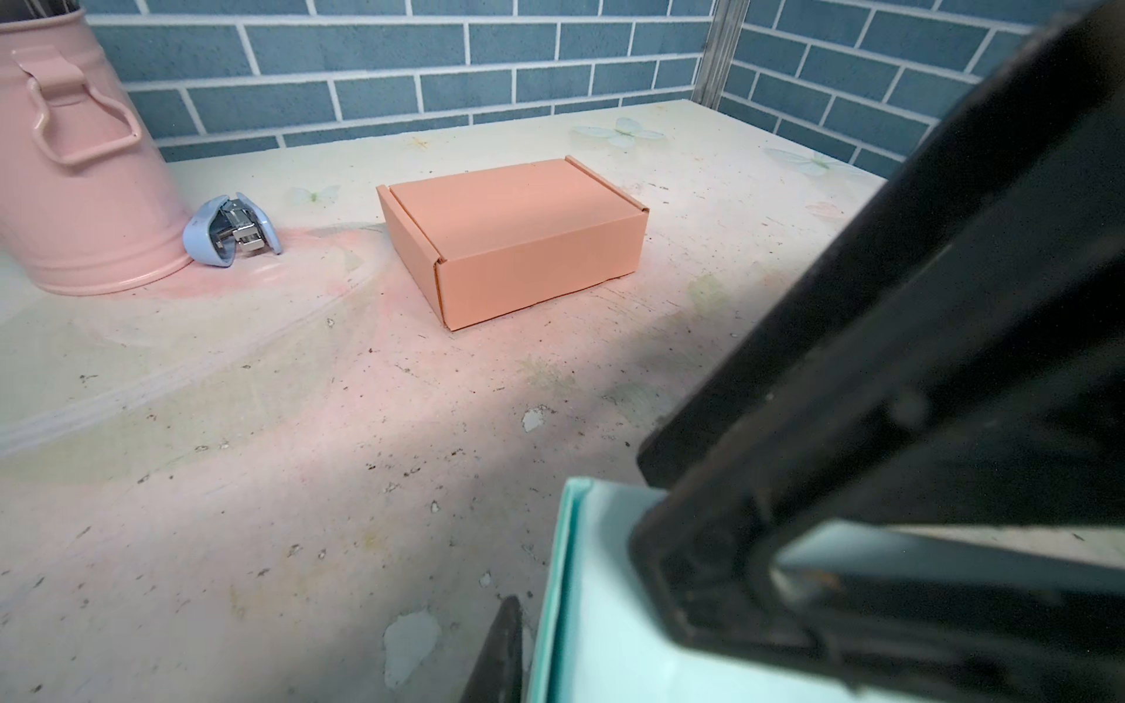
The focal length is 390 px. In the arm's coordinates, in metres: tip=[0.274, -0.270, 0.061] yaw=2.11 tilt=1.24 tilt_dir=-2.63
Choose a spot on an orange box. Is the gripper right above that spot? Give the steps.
Orange box: at (505, 238)
Going straight down, the gripper lands at: (543, 613)
Gap right in the image ≈ -0.021 m
Gap up in the image ≈ 0.189 m
Image right, in the arm's axes = (cos(yaw), sin(yaw)) = (cos(2.11), sin(2.11)) = (-0.513, 0.858)
Image up, in the arm's axes = (-sin(yaw), cos(yaw)) = (-0.858, -0.513)
Move = gap right * image right + gap up * image up = -0.021 * (-0.513, 0.858) + 0.189 * (-0.858, -0.513) = (-0.151, -0.115) m
New position = tip + move = (0.274, -0.270) + (-0.151, -0.115) = (0.123, -0.385) m
Distance to move = sqrt((-0.151)^2 + (-0.115)^2) = 0.190 m
Lined up (within 0.02 m)? 0.190 >= 0.02, so no
